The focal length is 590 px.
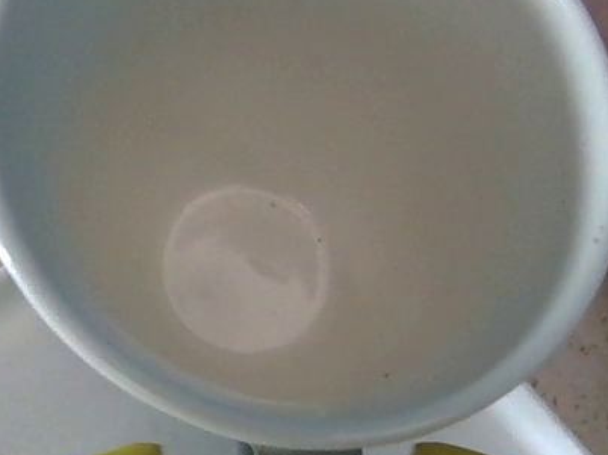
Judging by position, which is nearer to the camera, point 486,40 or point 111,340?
point 111,340

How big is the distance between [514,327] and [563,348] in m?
0.127

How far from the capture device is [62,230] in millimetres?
78

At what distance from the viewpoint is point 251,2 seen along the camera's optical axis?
0.099 metres

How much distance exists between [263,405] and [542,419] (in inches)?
5.08

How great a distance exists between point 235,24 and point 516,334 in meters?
0.067

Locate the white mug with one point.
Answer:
[292,157]

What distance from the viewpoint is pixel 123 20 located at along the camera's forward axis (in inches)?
3.42

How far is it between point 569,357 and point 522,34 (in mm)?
128

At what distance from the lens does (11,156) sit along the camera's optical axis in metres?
0.069

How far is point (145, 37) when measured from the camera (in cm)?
9.2

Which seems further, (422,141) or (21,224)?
(422,141)

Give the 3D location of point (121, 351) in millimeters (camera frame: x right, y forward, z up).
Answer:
(-20, 62, -13)

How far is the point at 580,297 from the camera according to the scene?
6.9 centimetres

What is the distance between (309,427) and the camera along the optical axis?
0.060 meters

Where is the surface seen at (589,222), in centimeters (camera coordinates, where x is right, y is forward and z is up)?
(3.4, 7.3, 0.0)

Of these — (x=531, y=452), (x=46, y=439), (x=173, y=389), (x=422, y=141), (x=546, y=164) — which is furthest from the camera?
(x=531, y=452)

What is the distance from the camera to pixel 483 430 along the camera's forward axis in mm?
167
